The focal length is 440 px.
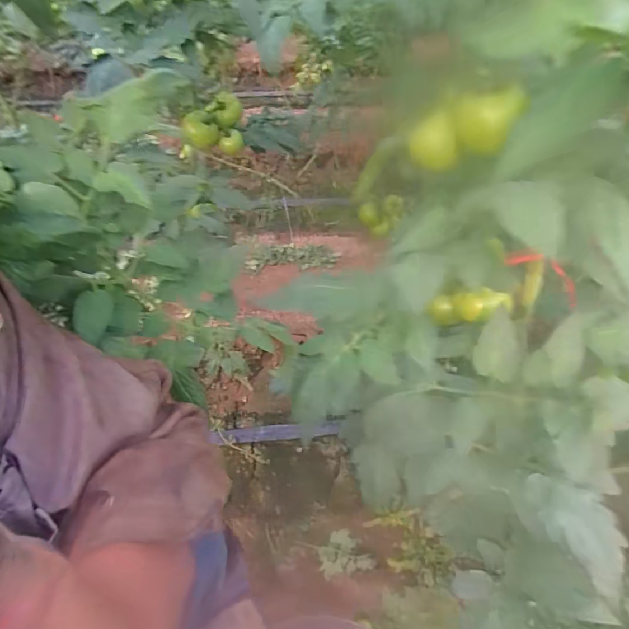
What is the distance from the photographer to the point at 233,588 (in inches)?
11.10

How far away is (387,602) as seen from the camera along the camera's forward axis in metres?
1.222

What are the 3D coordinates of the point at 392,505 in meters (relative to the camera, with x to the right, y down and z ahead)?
(0.250, 0.616, 1.403)

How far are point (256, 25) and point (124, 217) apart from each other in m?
0.423

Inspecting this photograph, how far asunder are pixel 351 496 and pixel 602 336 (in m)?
1.206

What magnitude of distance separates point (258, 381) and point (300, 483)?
44.3cm

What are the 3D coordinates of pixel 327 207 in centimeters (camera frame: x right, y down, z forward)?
(7.2, -58.1, 236.9)

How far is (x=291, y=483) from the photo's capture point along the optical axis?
1517 mm

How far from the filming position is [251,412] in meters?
1.661

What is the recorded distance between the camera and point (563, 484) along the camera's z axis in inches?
15.44

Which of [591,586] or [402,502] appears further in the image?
[402,502]

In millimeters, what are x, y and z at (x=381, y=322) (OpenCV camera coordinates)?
(67, 8, 430)

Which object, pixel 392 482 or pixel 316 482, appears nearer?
pixel 392 482

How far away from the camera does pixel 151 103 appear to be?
359 millimetres

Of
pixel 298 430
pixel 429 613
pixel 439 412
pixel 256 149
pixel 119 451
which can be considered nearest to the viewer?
pixel 119 451

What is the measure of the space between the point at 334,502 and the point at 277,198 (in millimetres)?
1628

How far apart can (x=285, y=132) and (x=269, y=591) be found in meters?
1.278

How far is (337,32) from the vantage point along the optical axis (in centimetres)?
104.1

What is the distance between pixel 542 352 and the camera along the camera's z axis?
0.426 metres

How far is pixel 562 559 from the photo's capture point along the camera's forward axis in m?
0.378

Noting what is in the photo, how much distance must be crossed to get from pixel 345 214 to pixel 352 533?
154.0cm

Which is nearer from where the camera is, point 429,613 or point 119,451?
point 119,451

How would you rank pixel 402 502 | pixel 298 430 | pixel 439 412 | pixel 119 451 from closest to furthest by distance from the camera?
pixel 119 451 < pixel 439 412 < pixel 402 502 < pixel 298 430
